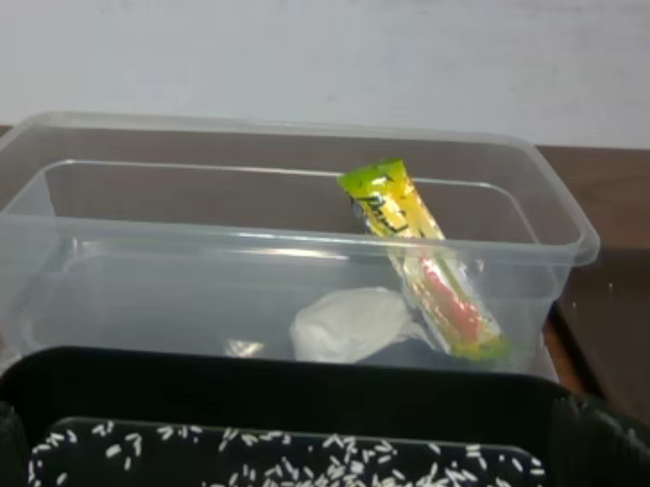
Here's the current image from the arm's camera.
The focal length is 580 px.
(1) Given the spot at pixel (425, 167) and the spot at pixel (283, 13), return the one closer to the camera.
Solution: Should be the spot at pixel (425, 167).
(2) Given the spot at pixel (108, 138) and the spot at pixel (217, 316), return the one closer to the camera.
Solution: Should be the spot at pixel (217, 316).
(3) Given the spot at pixel (140, 233) and the spot at pixel (111, 194), return the one closer to the camera.
Solution: Should be the spot at pixel (140, 233).
(4) If I'm looking through this camera, how far away is the spot at pixel (110, 104)?
Solution: Around 590 mm.
(5) In the actual world, the spot at pixel (111, 194) is how far from the spot at pixel (140, 233)?
Solution: I get 141 mm.
